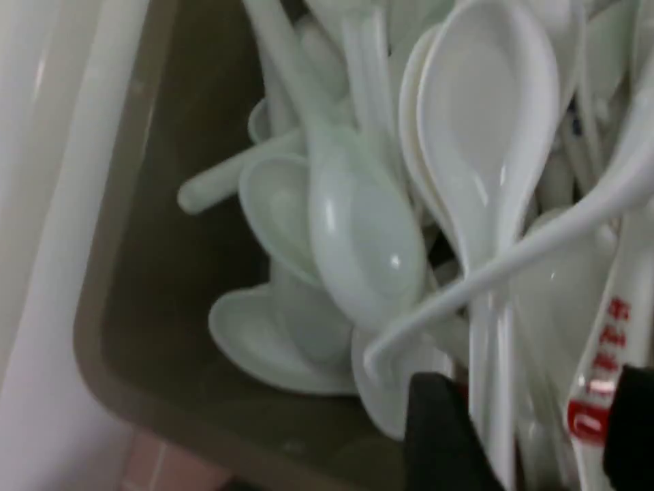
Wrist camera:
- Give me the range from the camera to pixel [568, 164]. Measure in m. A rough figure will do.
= 0.18
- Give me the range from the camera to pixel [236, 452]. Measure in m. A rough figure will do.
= 0.20
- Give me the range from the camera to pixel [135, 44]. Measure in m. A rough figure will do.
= 0.22
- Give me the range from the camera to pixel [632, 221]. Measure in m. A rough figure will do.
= 0.18
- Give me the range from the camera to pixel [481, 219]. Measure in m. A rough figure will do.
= 0.18
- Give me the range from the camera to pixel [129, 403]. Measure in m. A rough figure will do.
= 0.22
